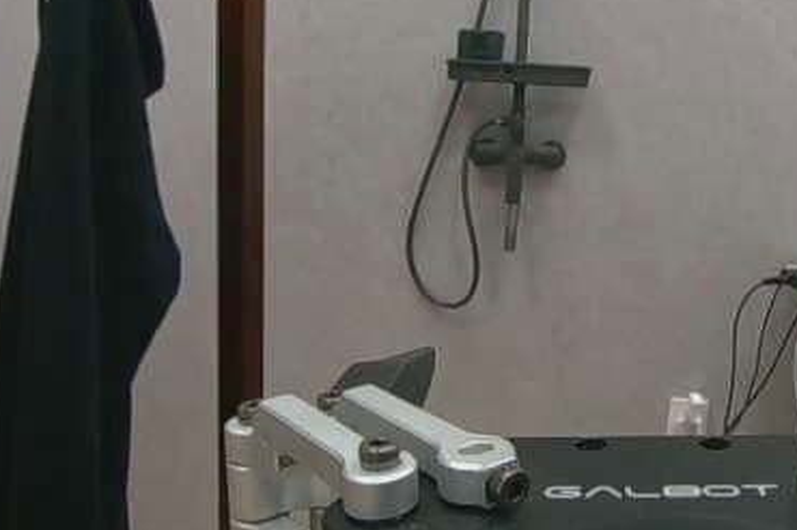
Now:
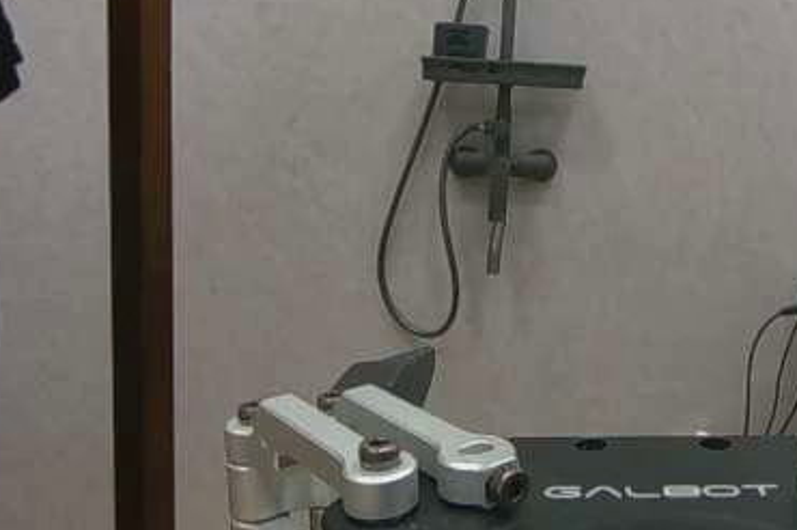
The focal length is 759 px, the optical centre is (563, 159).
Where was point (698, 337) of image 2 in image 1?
[692, 308]
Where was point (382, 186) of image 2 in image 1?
[410, 174]
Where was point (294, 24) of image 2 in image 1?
[332, 31]
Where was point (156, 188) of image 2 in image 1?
[252, 167]
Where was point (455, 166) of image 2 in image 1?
[475, 156]
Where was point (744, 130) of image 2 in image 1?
[731, 124]
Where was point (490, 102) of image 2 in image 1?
[506, 99]
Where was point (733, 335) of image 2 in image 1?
[722, 306]
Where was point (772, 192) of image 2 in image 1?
[756, 179]
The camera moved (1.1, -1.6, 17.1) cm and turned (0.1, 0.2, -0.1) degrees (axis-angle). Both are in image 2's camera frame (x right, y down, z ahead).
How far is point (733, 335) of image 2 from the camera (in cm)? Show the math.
Match in image 1: (722, 306)
Lens distortion: small
Without the rotation = (722, 306) rotated by (-0.1, -0.2, 0.1) degrees = (719, 308)
Shift in y = 308 - 335 = -27 px
Pixels from centre = 308 - 159 = 149 px
Depth = (focal length × move down - pixels from centre × move ahead) / shift = (759 × (-1.6) - 149 × 17.1) / (-27) = (-1214.4 - 2547.9) / (-27) = -3762.3 / (-27) = 139.3 cm
